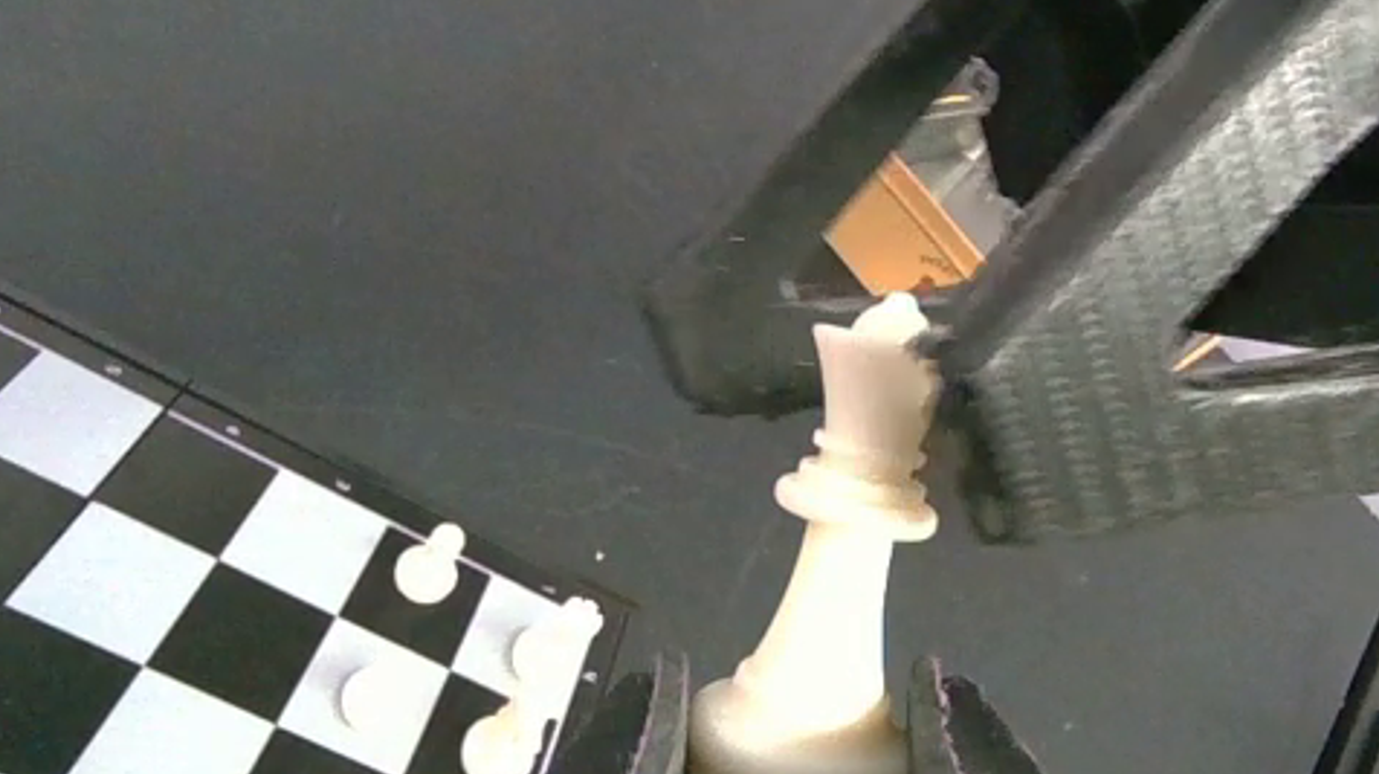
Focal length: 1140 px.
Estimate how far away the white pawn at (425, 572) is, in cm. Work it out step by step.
Physical span ~ 2.2 cm
Opposite edges: (400, 591), (466, 544)
Span in pixels = sqrt((466 - 400)**2 + (591 - 544)**2) = 81 px
Depth = focal length * physical span / span in pixels = 1140 * 2.2 / 81 = 31.0 cm
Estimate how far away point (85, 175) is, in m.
0.344
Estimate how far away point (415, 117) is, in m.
0.444
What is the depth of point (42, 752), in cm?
23.1
